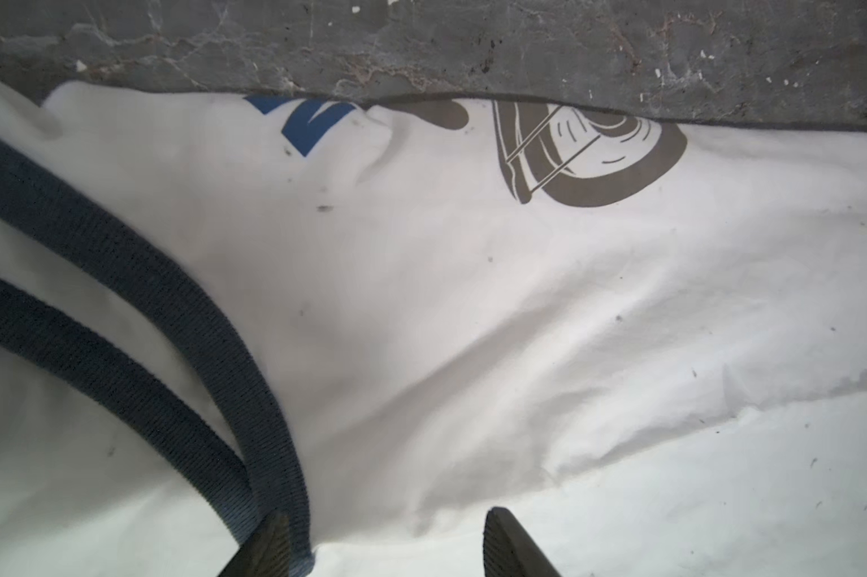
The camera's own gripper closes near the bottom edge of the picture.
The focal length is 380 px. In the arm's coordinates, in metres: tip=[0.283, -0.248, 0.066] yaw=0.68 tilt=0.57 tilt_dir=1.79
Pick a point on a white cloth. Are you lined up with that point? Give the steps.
White cloth: at (642, 368)
Where the gripper would land: (351, 477)
Error right in the picture ≈ 0.130 m
Error up in the picture ≈ 0.036 m
Picture right, in the arm's axes = (cos(yaw), sin(yaw)) = (cos(0.68), sin(0.68)) = (0.778, 0.629)
Picture up, in the arm's axes = (-sin(yaw), cos(yaw)) = (-0.629, 0.778)
Move = error right * picture right + error up * picture up = 0.130 * (0.778, 0.629) + 0.036 * (-0.629, 0.778) = (0.078, 0.110) m
New position = tip + move = (0.283, -0.248) + (0.078, 0.110) = (0.361, -0.138) m
Length of the move = sqrt(0.078^2 + 0.110^2) = 0.135 m
Lined up (within 0.02 m)? 0.135 >= 0.02, so no
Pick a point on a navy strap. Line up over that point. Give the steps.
Navy strap: at (81, 227)
Where the gripper would land: (351, 477)
Error right in the picture ≈ -0.086 m
Error up in the picture ≈ 0.081 m
Picture right, in the arm's axes = (cos(yaw), sin(yaw)) = (cos(0.68), sin(0.68)) = (0.778, 0.629)
Picture up, in the arm's axes = (-sin(yaw), cos(yaw)) = (-0.629, 0.778)
Move = error right * picture right + error up * picture up = -0.086 * (0.778, 0.629) + 0.081 * (-0.629, 0.778) = (-0.118, 0.009) m
New position = tip + move = (0.283, -0.248) + (-0.118, 0.009) = (0.165, -0.239) m
Length of the move = sqrt((-0.118)^2 + 0.009^2) = 0.118 m
Lined up already (within 0.02 m)? 0.118 >= 0.02, so no
